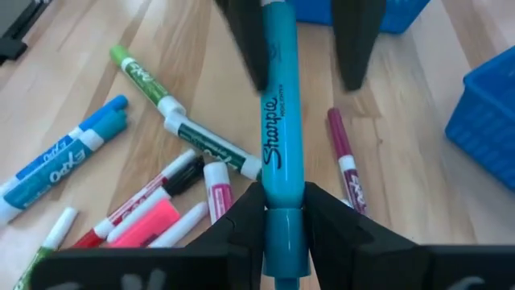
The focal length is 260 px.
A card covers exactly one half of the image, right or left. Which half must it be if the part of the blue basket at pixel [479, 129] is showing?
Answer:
Left.
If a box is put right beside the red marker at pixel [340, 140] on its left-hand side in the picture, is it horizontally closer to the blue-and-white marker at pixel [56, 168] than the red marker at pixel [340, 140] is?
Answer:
Yes.
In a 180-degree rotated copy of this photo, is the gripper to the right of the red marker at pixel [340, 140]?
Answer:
Yes.
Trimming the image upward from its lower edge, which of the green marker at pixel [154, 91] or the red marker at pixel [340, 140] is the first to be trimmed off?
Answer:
The red marker.
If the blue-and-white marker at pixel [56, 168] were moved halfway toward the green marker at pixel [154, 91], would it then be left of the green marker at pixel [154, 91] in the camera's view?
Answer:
Yes.
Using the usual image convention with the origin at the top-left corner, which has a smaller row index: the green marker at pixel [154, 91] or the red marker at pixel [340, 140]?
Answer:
The green marker.
